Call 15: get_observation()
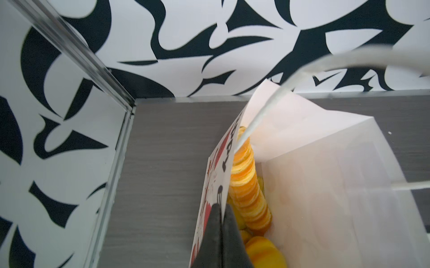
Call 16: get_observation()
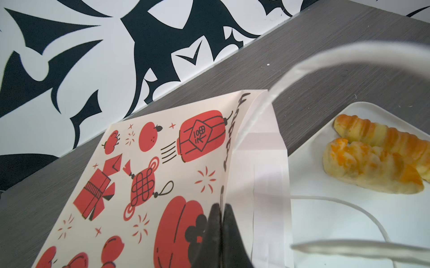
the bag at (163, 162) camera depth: 173 millimeters
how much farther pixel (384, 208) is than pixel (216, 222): 147 millimeters
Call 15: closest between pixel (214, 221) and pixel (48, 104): pixel (214, 221)
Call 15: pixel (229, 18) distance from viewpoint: 296 millimeters
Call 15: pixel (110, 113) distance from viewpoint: 448 millimeters
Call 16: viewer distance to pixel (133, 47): 345 millimeters
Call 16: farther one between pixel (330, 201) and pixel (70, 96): pixel (70, 96)
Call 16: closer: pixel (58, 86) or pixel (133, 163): pixel (133, 163)
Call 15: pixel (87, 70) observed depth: 364 millimeters
